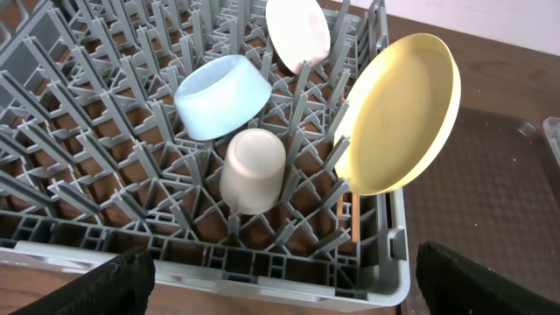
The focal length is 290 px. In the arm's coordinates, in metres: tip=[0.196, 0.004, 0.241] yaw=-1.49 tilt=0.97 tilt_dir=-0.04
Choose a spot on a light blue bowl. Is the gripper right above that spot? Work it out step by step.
Light blue bowl: at (222, 94)
Going straight down, the gripper lands at: (245, 290)
Gap right in the picture ≈ -0.039 m
Gap up in the picture ≈ 0.181 m
Picture right, in the arm's axes = (cos(yaw), sin(yaw)) = (cos(-1.49), sin(-1.49)) = (0.081, -0.997)
Picture up, in the arm's axes = (-sin(yaw), cos(yaw)) = (0.997, 0.081)
Move = gap right × picture right + gap up × picture up = -0.039 × (0.081, -0.997) + 0.181 × (0.997, 0.081) = (0.177, 0.054) m
New position = tip + move = (0.196, 0.004) + (0.177, 0.054) = (0.373, 0.058) m
Length of the move = √(0.177² + 0.054²) = 0.185 m
Lined up (within 0.02 m)? 0.185 ≥ 0.02, so no
